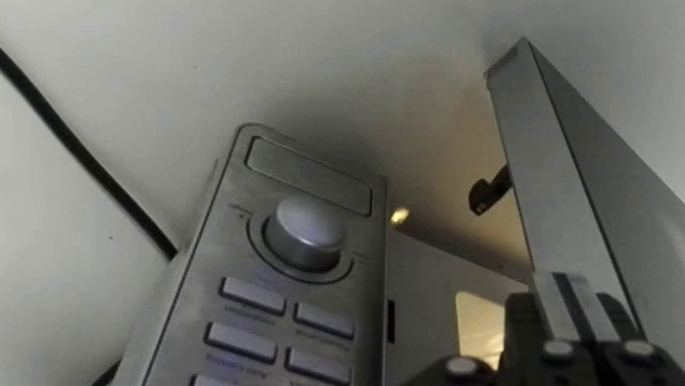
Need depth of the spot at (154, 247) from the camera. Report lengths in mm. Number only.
391

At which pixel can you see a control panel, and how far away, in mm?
(240, 346), 218 millimeters

